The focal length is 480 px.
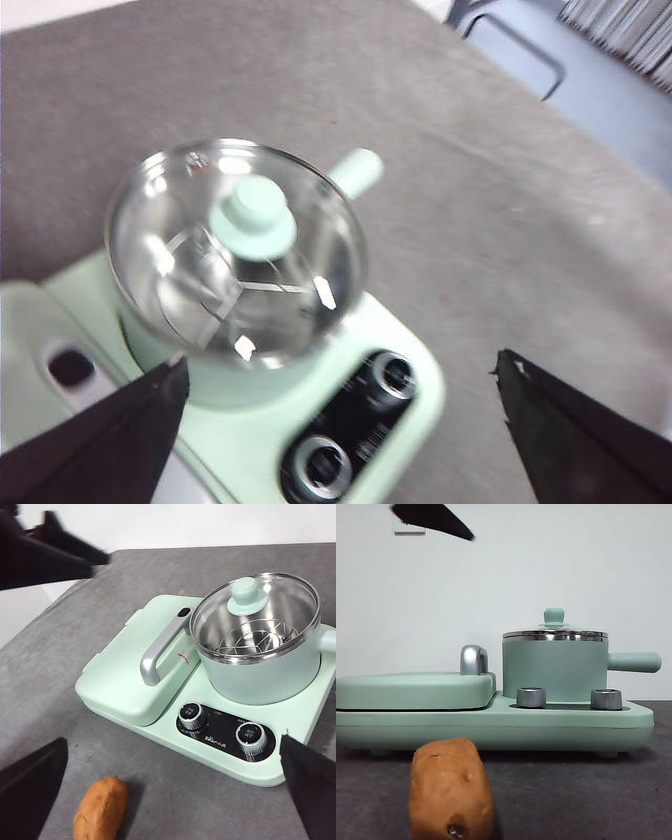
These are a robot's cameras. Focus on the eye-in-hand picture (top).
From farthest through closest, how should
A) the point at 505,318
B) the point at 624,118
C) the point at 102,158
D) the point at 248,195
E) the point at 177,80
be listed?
the point at 624,118 > the point at 177,80 > the point at 505,318 > the point at 102,158 > the point at 248,195

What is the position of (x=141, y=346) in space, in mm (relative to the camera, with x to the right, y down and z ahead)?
(-118, 55, 278)

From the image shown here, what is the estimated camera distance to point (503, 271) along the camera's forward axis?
21.62 inches

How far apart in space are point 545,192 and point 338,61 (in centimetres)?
33.9

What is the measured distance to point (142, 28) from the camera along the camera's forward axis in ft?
1.921

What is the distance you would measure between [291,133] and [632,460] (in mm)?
532

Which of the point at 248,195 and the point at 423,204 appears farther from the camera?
the point at 423,204

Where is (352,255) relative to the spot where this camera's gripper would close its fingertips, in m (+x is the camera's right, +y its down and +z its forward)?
(0.004, -0.028, 0.188)

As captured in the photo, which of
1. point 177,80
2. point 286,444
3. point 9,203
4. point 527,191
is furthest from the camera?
point 527,191

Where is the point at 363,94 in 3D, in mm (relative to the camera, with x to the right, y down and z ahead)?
(27, -214, 648)

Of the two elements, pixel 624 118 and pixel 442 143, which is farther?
pixel 624 118

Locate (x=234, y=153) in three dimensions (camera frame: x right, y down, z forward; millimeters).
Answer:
(-75, -68, 328)

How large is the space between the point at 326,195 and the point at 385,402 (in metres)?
0.158

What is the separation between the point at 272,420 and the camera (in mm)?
325

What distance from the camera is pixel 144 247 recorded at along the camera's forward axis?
0.273m

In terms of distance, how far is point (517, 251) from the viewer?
574 millimetres

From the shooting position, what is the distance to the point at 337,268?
30.3 centimetres

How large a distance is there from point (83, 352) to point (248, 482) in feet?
0.424

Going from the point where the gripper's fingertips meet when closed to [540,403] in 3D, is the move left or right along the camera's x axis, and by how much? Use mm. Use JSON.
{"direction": "right", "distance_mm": 39}

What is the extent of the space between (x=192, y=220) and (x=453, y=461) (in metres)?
0.295

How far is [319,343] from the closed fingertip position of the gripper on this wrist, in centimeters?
15.3

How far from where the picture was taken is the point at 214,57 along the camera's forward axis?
0.597m

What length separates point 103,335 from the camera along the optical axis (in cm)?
32.0

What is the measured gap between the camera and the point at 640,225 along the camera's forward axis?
67.6 centimetres

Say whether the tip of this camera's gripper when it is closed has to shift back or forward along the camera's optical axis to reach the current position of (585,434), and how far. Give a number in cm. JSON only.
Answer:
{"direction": "back", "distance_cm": 4.0}

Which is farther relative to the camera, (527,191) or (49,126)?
(527,191)

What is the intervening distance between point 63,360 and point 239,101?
15.80 inches
